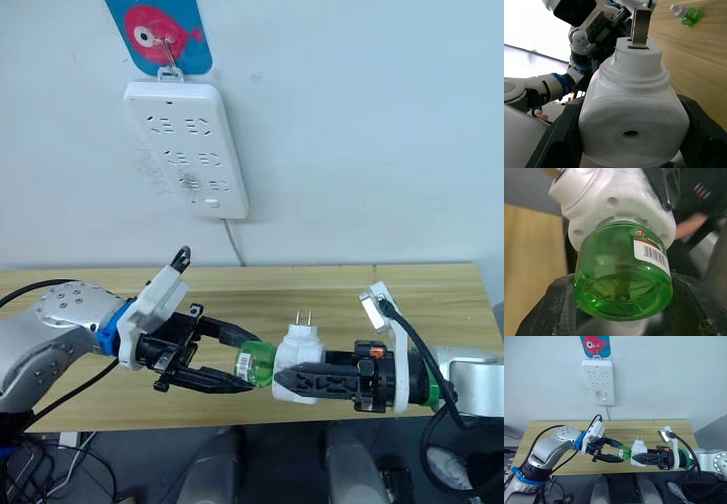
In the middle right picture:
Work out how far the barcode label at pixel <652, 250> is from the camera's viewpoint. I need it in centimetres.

9

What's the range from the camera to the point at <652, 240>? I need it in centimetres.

9

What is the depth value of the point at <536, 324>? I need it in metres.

0.06

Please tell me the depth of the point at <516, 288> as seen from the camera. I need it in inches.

13

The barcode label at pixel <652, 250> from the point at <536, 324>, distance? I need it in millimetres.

51

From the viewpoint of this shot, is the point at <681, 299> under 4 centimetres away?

no

